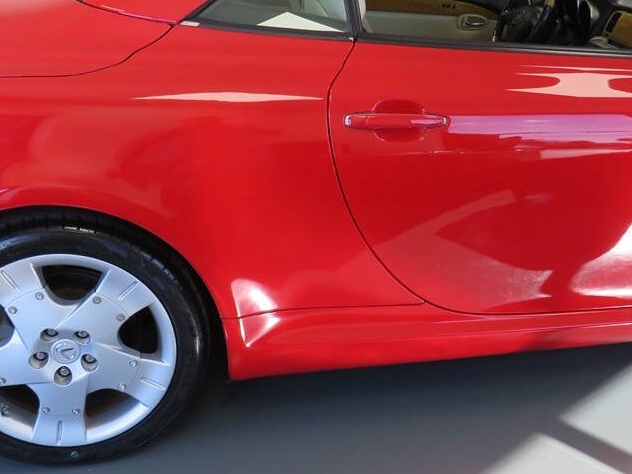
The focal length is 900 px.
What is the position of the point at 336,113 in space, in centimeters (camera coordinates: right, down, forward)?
(5, -26, 194)

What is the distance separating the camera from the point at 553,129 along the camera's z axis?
201cm

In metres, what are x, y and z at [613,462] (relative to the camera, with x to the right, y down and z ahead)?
(0.73, 0.56, 2.14)

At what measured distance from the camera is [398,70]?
198 cm

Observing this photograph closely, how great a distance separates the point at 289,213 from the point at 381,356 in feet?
1.48

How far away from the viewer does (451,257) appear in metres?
2.10

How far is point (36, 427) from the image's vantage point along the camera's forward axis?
2.12 metres

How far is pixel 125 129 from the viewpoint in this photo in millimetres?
1889

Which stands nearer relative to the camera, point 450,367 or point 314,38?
point 314,38

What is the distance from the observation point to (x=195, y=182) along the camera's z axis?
193 cm

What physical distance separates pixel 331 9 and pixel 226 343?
80 centimetres

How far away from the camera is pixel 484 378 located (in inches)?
98.4

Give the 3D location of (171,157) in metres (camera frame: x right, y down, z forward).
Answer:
(-0.29, -0.16, 1.91)

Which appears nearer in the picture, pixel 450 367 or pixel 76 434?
pixel 76 434

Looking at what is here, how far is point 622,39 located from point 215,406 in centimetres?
153

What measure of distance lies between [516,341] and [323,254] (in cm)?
57

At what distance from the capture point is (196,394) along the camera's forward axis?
7.51ft

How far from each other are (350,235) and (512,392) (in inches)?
29.4

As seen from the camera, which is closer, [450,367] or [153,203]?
[153,203]

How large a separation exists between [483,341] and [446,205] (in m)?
0.40

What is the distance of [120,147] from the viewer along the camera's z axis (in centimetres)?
189
